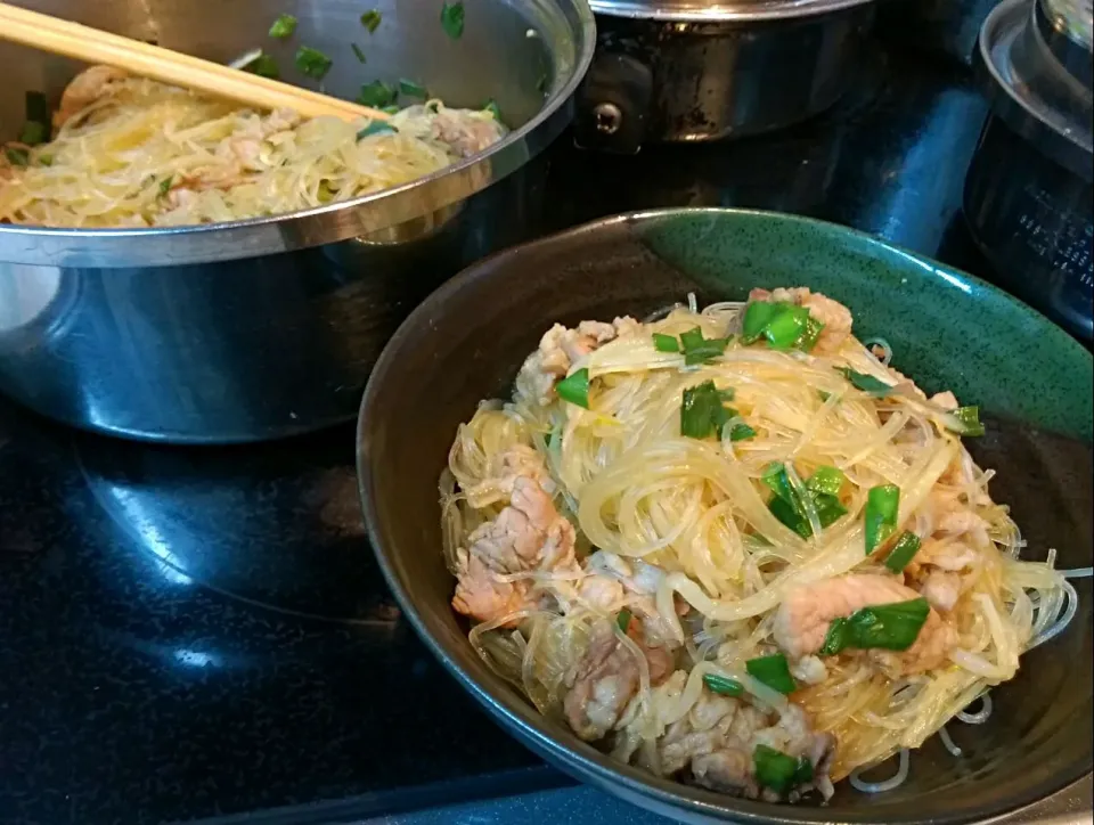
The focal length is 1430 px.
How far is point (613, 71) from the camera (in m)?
0.453
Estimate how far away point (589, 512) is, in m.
0.343
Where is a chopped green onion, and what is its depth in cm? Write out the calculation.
Pixel: (878, 628)
Edges: (821, 648), (929, 613)
Size in the image = sqrt((929 - 821)**2 + (648 - 613)**2) = 114 px
True size ~ 2.5 cm
Distance = focal length * true size / size in the image = 1430 * 2.5 / 114 = 31.4 cm
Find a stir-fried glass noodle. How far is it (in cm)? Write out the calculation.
Pixel: (741, 548)
Edges: (449, 462), (1051, 635)
Size in the image = sqrt((1051 - 449)**2 + (635 - 462)**2) = 626 px
True size ~ 14.6 cm
Distance = focal length * true size / size in the image = 1430 * 14.6 / 626 = 33.4 cm
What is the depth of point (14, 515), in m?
0.396
